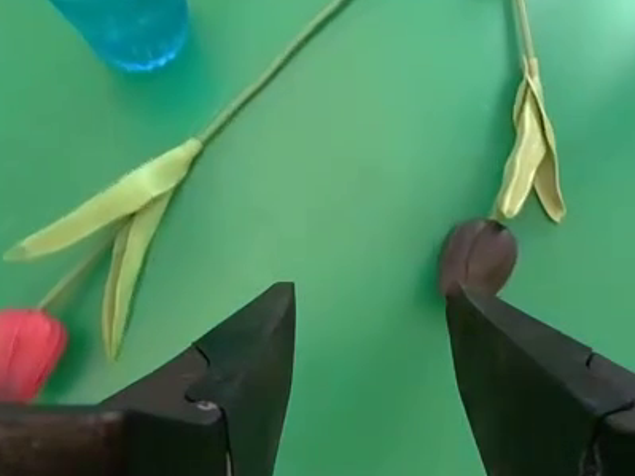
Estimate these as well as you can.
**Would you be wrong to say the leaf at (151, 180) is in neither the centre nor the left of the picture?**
Yes

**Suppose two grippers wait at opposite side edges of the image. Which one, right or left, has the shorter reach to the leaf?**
Left

